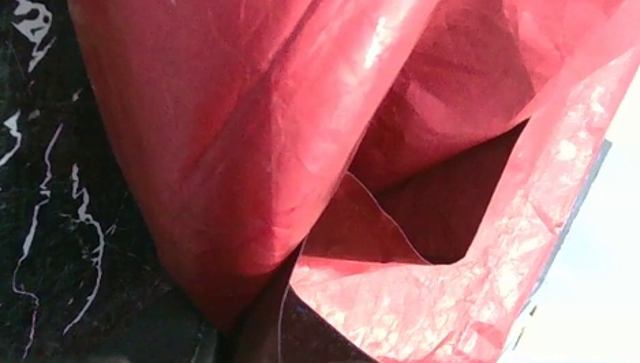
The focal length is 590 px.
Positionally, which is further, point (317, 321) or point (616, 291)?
point (616, 291)

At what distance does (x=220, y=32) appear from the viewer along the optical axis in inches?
2.84

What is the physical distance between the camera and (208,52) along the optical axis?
0.073 meters

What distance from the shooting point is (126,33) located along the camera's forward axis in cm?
7.5

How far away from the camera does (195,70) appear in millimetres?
74

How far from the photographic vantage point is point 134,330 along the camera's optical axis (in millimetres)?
84

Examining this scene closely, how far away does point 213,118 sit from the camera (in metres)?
0.077

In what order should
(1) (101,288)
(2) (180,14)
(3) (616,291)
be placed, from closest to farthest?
1. (2) (180,14)
2. (1) (101,288)
3. (3) (616,291)

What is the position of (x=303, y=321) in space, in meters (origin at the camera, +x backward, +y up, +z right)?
(-0.092, -0.022, -0.003)

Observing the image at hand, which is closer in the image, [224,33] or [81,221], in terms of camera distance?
[224,33]

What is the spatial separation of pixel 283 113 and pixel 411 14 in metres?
0.024

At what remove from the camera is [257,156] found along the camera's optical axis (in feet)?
0.260

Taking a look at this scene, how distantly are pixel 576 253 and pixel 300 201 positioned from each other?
2.779ft

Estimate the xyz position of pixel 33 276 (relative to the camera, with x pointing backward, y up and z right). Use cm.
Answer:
(-10.6, -1.8, -5.5)

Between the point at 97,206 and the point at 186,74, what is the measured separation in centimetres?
5.0

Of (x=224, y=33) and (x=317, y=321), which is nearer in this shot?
(x=224, y=33)

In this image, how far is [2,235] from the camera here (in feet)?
0.318

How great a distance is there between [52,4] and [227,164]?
3.8 centimetres

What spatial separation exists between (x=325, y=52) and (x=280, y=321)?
1.61 inches

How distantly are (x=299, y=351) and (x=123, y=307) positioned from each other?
69mm

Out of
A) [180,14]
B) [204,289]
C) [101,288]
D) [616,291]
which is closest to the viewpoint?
[180,14]

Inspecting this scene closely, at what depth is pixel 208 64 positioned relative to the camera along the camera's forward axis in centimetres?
7.4

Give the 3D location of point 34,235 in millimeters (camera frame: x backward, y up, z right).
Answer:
(-103, -10, -52)
